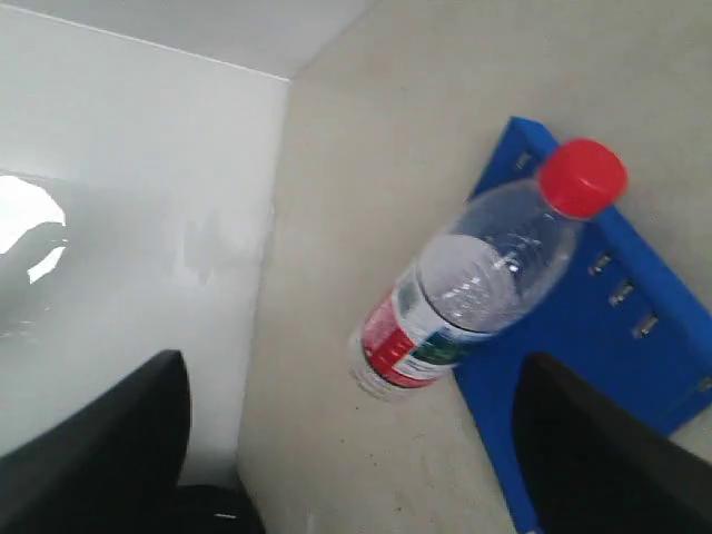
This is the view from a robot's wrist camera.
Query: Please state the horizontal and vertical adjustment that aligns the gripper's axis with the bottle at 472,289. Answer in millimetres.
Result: Right 62 mm; down 46 mm
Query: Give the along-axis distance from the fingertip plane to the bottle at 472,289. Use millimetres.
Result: 150 mm
